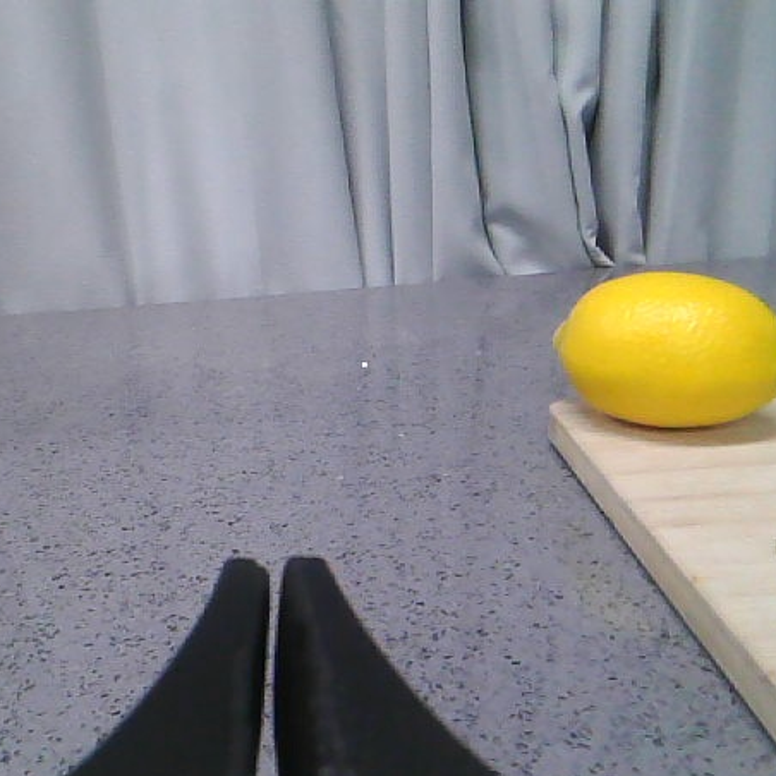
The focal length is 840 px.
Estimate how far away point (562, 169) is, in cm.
65.8
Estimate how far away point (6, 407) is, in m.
0.506
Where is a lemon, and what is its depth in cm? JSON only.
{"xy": [658, 347], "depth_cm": 32.5}
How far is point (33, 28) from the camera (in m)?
0.641
